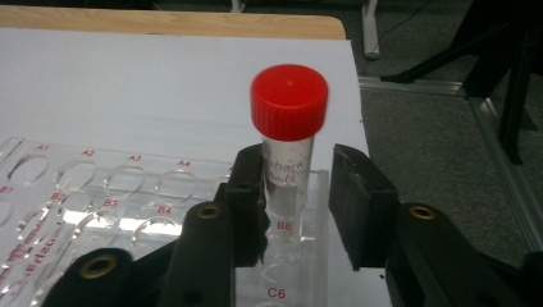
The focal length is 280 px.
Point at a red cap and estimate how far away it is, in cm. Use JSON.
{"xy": [288, 87], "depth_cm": 7.2}
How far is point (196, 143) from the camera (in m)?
0.226
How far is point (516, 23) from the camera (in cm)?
91.6
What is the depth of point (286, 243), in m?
0.105
